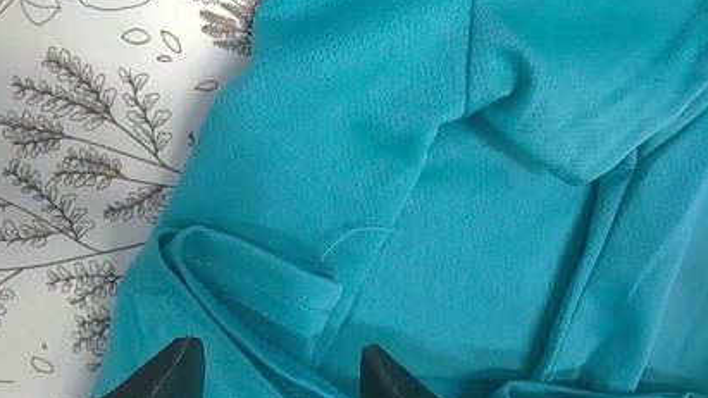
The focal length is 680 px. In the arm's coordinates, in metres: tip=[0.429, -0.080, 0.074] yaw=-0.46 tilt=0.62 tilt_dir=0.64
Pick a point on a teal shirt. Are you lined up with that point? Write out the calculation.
Teal shirt: at (524, 149)
Going straight down, the gripper lands at: (234, 295)
Offset right in the picture ~ 0.083 m
Offset up in the picture ~ 0.037 m
Picture right, in the arm's axes = (cos(yaw), sin(yaw)) = (cos(-0.46), sin(-0.46)) = (0.896, -0.444)
Picture up, in the arm's axes = (-sin(yaw), cos(yaw)) = (0.444, 0.896)
Move = offset right * picture right + offset up * picture up = 0.083 * (0.896, -0.444) + 0.037 * (0.444, 0.896) = (0.091, -0.004) m
New position = tip + move = (0.429, -0.080) + (0.091, -0.004) = (0.520, -0.084) m
Length of the move = sqrt(0.091**2 + (-0.004)**2) = 0.091 m
Lined up (within 0.02 m)? 0.091 >= 0.02, so no
